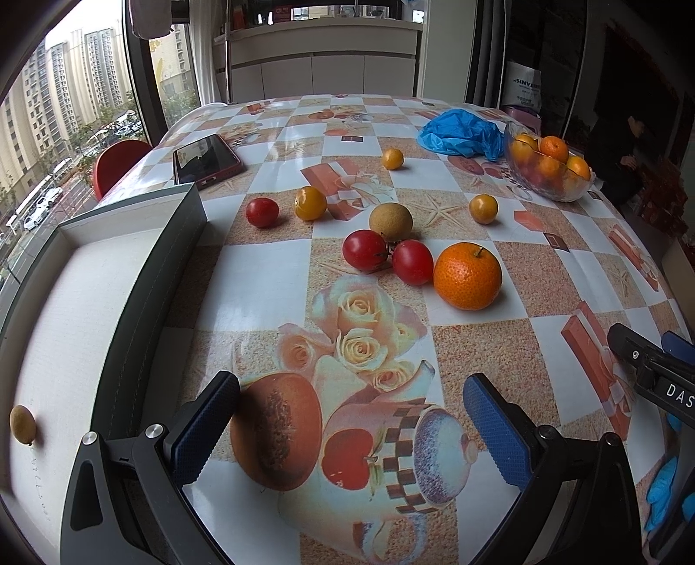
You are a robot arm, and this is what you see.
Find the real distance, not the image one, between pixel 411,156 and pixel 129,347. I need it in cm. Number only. 29.0
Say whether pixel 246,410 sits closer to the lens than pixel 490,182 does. yes
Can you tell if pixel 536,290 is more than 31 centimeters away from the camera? no
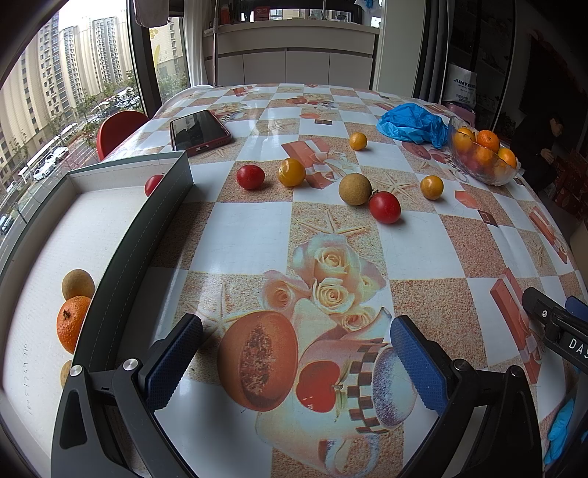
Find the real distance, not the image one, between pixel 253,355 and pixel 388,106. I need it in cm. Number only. 49.6
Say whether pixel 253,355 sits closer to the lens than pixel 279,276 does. yes
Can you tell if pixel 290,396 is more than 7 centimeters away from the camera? yes
